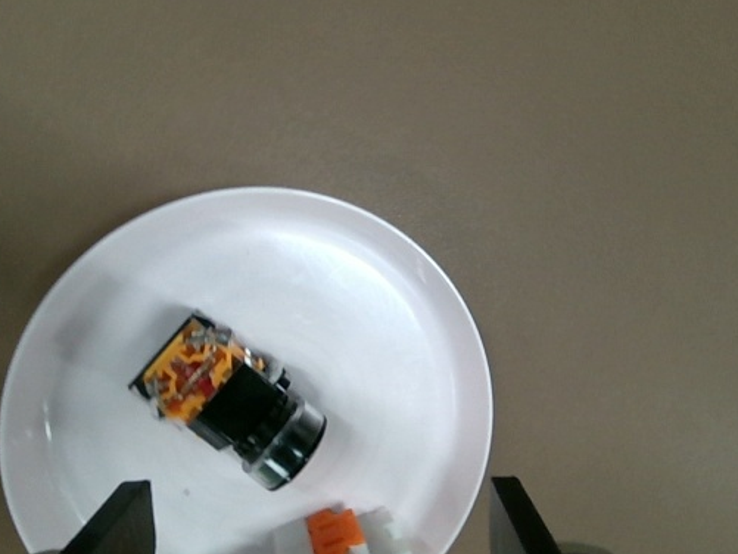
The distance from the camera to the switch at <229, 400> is 19.9 centimetres.
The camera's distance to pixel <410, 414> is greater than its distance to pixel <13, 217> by 4.0 centimetres.
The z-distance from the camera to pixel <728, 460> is 29.2 centimetres.
